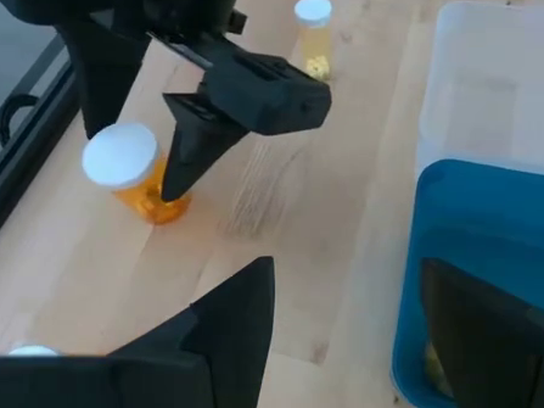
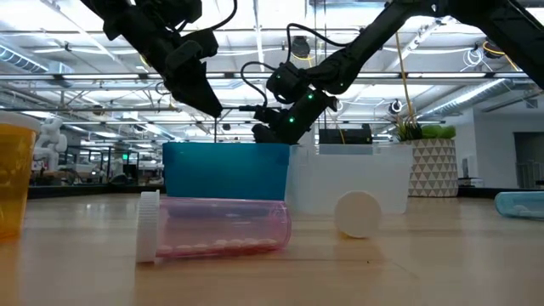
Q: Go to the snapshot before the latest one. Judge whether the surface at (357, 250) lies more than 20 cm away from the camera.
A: yes
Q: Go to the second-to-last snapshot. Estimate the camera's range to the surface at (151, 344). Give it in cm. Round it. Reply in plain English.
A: The distance between the camera and the surface at (151, 344) comes out to 6 cm.
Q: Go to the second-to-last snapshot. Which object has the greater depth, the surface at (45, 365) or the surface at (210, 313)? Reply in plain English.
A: Of the surface at (45, 365) and the surface at (210, 313), the one sitting further away is the surface at (210, 313).
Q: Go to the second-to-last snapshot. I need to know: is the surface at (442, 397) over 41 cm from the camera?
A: no
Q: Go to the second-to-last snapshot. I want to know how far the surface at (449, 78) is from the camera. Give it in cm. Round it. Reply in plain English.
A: Along the camera's viewing axis, the surface at (449, 78) is 31 cm out.
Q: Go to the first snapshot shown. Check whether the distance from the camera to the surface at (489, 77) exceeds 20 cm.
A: yes
